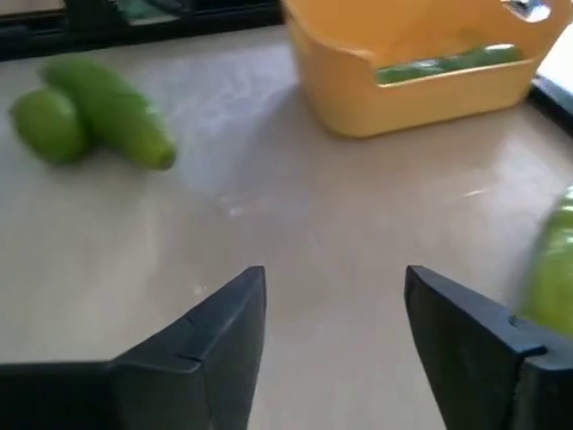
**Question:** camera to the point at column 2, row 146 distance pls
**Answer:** 314 millimeters

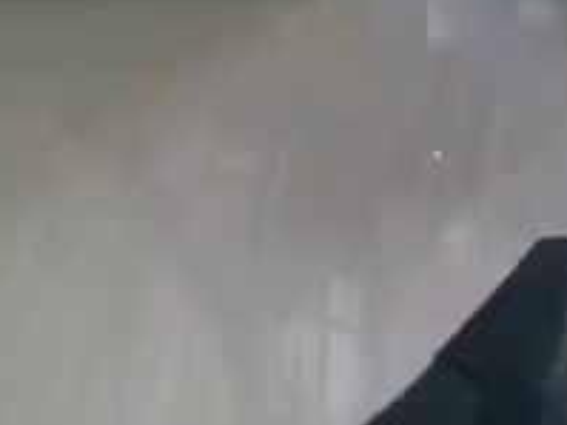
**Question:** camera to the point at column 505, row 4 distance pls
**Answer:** 297 millimeters

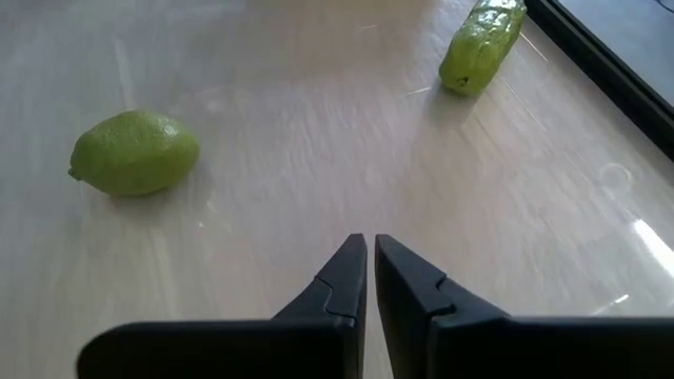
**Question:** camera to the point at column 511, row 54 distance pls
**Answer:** 306 millimeters

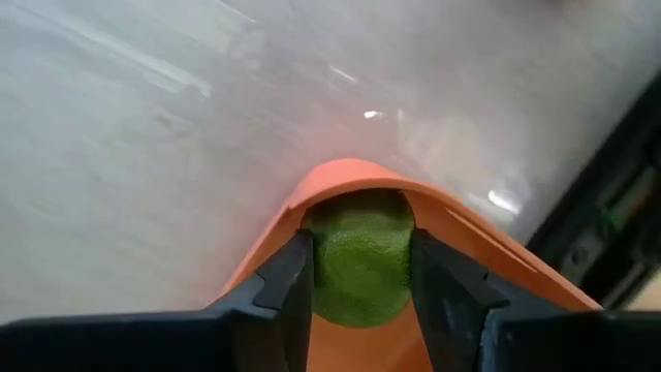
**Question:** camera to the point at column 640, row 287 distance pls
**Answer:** 205 millimeters

